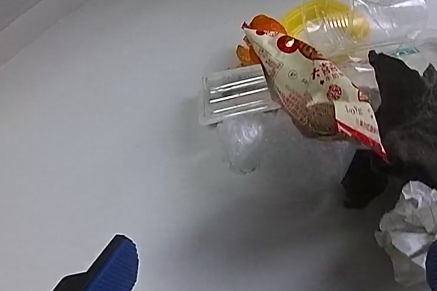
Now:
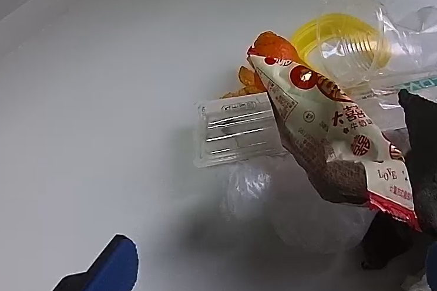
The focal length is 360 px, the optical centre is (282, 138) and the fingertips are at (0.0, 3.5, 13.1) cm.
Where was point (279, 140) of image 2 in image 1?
[269, 97]
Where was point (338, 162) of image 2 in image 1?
[315, 105]
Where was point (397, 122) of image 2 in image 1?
[370, 81]
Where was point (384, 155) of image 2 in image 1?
[353, 99]
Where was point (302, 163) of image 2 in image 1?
[287, 112]
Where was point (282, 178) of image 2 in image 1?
[273, 128]
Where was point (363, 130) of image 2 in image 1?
[336, 81]
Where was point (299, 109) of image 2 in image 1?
[285, 69]
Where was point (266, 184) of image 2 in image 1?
[259, 132]
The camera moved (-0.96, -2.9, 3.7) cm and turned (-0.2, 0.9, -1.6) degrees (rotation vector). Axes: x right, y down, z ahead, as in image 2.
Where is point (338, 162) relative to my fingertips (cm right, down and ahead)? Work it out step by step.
Match in image 1: (315, 105)
Lens distortion: small
With the camera's turn undone = (315, 105) rotated by (0.2, -0.9, 1.6) degrees = (310, 105)
Shift in y = 105 - 162 = -57 px
Pixels from centre = 105 - 138 = -33 px
Depth = (focal length * move down - pixels from centre * move ahead) / shift = (360 * (-2.9) - (-33) * 3.7) / (-57) = (-1044 - (-122.1)) / (-57) = -921.9 / (-57) = 16.2 cm
Right of the camera = (x - centre x) * depth / focal length = (338 - 282) * 16.2 / 360 = 2.5 cm
Down from the camera = (y - centre y) * depth / focal length = (162 - 138) * 16.2 / 360 = 1.1 cm
From the fingertips = (right, down, depth) - fingertips = (2.5, 1.1, 16.2) - (0.0, 3.5, 13.1) = (2.5, -2.4, 3.1) cm
If I closed now, would that point be between the fingertips? no
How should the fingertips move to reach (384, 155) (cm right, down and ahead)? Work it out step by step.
Match in image 1: (353, 99)
Lens distortion: small
With the camera's turn undone = (353, 99) rotated by (0.2, -0.9, 1.6) degrees = (348, 100)
Shift in y = 100 - 155 = -55 px
Pixels from centre = 100 - 138 = -38 px
Depth = (focal length * move down - pixels from centre * move ahead) / shift = (360 * (-2.9) - (-38) * 3.7) / (-55) = (-1044 - (-140.6)) / (-55) = -903.4 / (-55) = 16.4 cm
Right of the camera = (x - centre x) * depth / focal length = (384 - 282) * 16.4 / 360 = 4.6 cm
Down from the camera = (y - centre y) * depth / focal length = (155 - 138) * 16.4 / 360 = 0.8 cm
From the fingertips = (right, down, depth) - fingertips = (4.6, 0.8, 16.4) - (0.0, 3.5, 13.1) = (4.6, -2.7, 3.3) cm
If I closed now, would that point be between the fingertips? no
